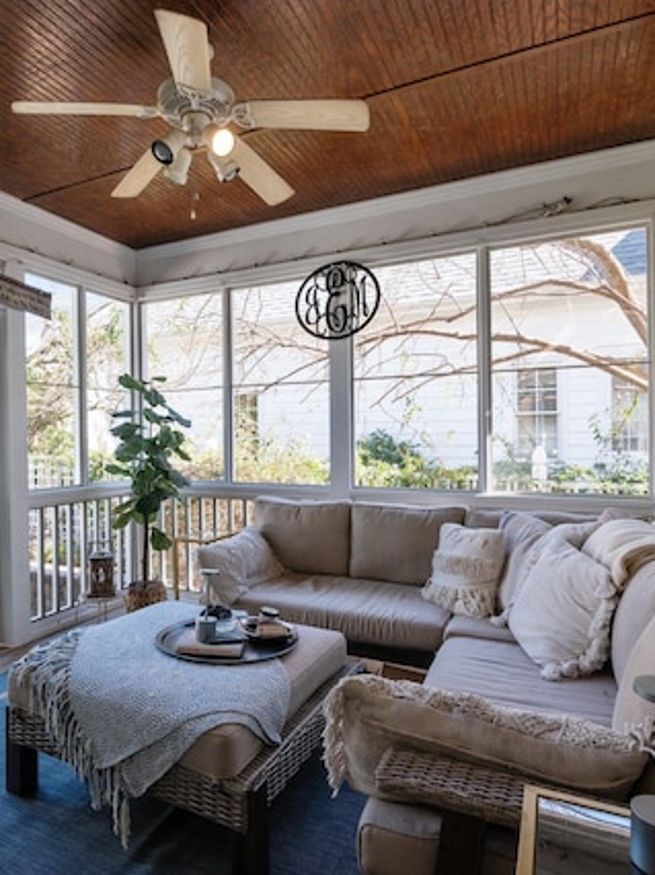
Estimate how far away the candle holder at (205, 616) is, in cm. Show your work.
Edge pixels: (211, 568), (204, 643)
True size ≈ 30.5 cm
Size in the image = √((211 - 204)² + (643 - 568)²) = 75 px
Focal length ≈ 570 px
Depth = focal length · true size / size in the image = 570 · 30.5 / 75 = 231.8 cm
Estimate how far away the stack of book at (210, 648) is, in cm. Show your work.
Edge pixels: (176, 641), (244, 649)
True size ≈ 26.4 cm
Size in the image = √((244 - 176)² + (649 - 641)²) = 68 px
Depth = focal length · true size / size in the image = 570 · 26.4 / 68 = 221.3 cm
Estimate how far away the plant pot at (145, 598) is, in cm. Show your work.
Edge pixels: (125, 599), (165, 586)
True size ≈ 30.1 cm
Size in the image = √((165 - 125)² + (599 - 586)²) = 42 px
Depth = focal length · true size / size in the image = 570 · 30.1 / 42 = 408.5 cm
